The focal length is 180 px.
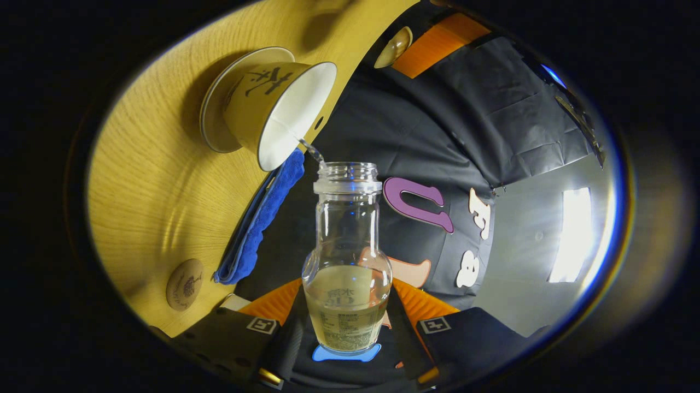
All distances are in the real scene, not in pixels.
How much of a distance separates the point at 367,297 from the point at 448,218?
0.835 meters

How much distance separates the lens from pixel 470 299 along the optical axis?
2.380 feet

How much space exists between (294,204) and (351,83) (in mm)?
777

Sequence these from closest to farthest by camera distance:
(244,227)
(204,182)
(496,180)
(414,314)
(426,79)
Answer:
(414,314) < (204,182) < (244,227) < (426,79) < (496,180)

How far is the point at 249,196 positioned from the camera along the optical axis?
0.872 ft

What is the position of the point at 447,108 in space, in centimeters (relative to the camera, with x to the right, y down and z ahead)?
(50.3, -54.8, 68.3)

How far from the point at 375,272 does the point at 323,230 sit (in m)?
0.044

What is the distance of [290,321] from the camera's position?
7.2 centimetres

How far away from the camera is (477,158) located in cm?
95.4

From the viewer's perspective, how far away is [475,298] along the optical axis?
2.446 feet

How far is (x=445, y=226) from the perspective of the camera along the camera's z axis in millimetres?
729

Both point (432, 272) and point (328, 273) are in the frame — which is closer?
point (328, 273)

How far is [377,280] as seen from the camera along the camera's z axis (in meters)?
0.097

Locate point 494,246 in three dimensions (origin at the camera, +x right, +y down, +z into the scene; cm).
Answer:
(113.4, 40.9, 98.2)

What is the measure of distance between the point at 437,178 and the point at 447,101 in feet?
1.604

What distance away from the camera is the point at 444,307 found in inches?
3.15

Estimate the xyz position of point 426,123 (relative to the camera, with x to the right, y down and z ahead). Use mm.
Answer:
(429, -507, 835)

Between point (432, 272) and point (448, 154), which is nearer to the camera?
point (432, 272)

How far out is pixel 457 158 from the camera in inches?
36.76

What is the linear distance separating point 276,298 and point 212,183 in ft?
0.477

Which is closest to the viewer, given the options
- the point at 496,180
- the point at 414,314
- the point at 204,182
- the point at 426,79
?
the point at 414,314

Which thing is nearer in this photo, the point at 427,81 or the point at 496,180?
the point at 427,81

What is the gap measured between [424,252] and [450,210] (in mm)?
341
